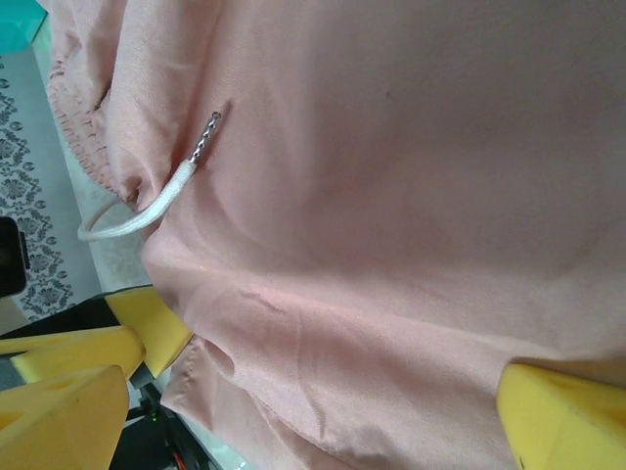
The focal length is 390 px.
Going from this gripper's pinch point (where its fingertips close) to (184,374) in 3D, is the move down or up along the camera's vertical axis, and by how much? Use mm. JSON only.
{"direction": "down", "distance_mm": 48}

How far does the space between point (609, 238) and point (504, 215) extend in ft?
0.067

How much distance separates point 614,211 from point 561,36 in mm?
35

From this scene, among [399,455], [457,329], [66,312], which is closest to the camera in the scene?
[457,329]

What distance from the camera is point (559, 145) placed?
0.251 feet

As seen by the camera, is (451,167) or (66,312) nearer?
(451,167)

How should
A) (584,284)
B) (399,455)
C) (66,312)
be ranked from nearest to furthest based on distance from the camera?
(584,284) < (399,455) < (66,312)

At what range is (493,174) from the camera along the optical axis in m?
0.088

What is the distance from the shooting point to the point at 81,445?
0.248 feet

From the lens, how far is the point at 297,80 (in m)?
0.119

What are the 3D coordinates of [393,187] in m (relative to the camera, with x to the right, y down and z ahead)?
(0.022, -0.014, 0.107)

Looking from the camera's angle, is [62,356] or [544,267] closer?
[544,267]

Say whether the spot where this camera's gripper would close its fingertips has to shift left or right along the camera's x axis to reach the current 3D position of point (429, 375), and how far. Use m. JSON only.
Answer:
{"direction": "right", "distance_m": 0.034}

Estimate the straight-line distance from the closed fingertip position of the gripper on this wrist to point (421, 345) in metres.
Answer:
0.037

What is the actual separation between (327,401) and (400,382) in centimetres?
2.9

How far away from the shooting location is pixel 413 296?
106 mm

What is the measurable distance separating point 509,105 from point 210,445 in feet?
1.214

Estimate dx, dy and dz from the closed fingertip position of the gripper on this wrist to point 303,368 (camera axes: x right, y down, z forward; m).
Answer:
(-0.004, 0.010, 0.043)

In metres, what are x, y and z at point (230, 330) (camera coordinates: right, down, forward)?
(-0.034, 0.037, 0.157)

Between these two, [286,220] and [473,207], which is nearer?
[473,207]

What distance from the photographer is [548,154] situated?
0.258 feet

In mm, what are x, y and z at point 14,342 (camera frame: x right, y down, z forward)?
(-118, 41, 150)

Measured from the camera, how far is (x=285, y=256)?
0.134 meters

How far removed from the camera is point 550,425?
3.00 inches

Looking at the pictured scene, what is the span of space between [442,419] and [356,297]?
1.68 inches

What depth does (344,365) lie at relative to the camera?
0.129m
